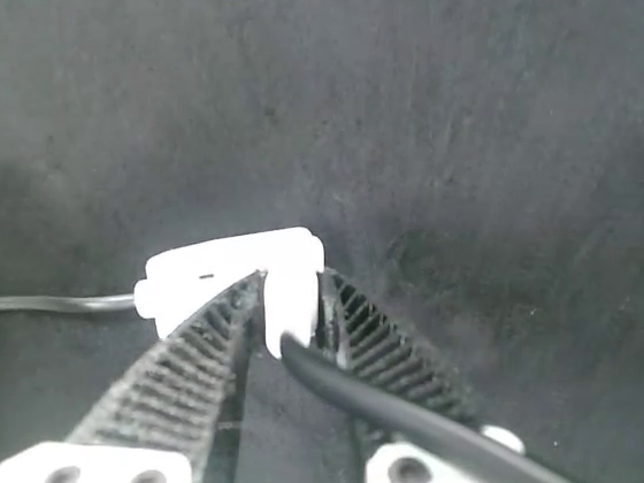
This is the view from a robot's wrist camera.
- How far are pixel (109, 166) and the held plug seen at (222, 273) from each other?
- roughly 0.067 m
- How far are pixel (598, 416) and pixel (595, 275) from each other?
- roughly 0.044 m
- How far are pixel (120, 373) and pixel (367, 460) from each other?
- roughly 0.128 m
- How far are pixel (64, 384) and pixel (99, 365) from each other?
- roughly 0.015 m
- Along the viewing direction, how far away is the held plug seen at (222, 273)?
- roughly 0.136 m
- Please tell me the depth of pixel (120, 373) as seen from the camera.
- roughly 0.181 m
